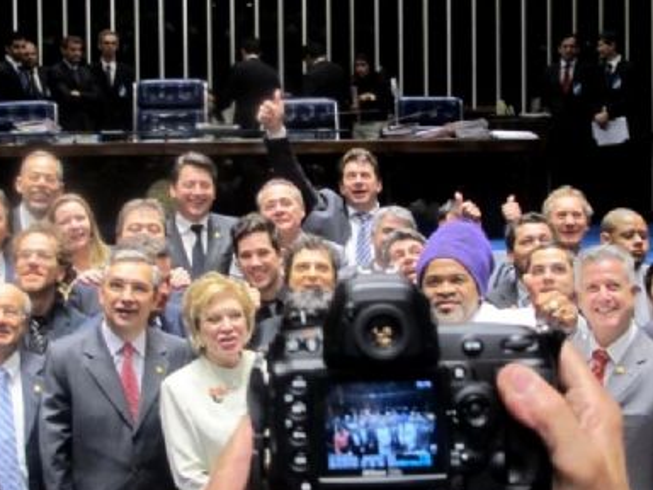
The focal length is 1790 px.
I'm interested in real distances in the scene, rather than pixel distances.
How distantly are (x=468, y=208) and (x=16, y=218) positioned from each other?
1.64 meters

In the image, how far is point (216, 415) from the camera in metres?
4.22

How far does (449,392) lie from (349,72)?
431 inches

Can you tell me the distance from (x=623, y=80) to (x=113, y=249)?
22.5ft

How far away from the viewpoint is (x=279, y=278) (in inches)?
208

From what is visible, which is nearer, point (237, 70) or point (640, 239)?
point (640, 239)

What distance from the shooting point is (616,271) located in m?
4.22

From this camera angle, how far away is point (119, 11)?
12.8 metres

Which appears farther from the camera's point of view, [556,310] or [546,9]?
[546,9]

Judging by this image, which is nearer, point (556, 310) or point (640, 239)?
point (556, 310)

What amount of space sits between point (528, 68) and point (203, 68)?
236cm

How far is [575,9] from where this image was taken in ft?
41.0

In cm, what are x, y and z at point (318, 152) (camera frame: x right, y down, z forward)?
(-4, -51, 974)

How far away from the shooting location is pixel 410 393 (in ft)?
6.31

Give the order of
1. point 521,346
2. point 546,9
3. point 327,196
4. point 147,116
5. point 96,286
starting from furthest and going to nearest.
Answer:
point 546,9, point 147,116, point 327,196, point 96,286, point 521,346

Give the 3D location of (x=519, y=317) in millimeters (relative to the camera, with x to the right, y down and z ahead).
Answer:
(420, 157, 3885)

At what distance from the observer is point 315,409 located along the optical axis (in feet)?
6.30

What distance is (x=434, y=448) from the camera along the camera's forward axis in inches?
75.7

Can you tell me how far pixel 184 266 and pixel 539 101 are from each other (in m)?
6.61

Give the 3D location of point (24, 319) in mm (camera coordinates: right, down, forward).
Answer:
(-773, 189, 4578)

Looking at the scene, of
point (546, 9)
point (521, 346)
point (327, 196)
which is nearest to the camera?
point (521, 346)

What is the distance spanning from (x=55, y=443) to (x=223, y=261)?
1.69 meters

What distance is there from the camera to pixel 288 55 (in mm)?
12741
